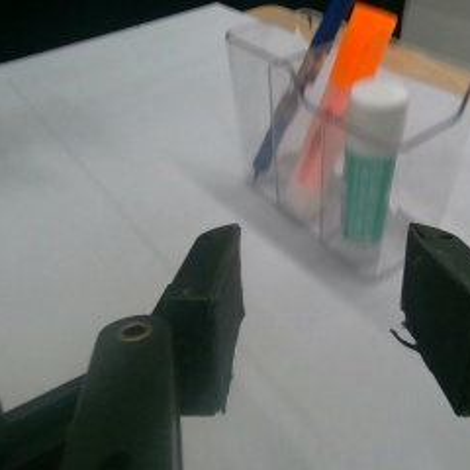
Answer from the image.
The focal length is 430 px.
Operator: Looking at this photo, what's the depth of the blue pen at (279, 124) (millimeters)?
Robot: 229 millimeters
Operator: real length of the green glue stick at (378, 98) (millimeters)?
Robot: 83 millimeters
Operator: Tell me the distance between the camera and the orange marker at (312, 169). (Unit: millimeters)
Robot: 224 millimeters
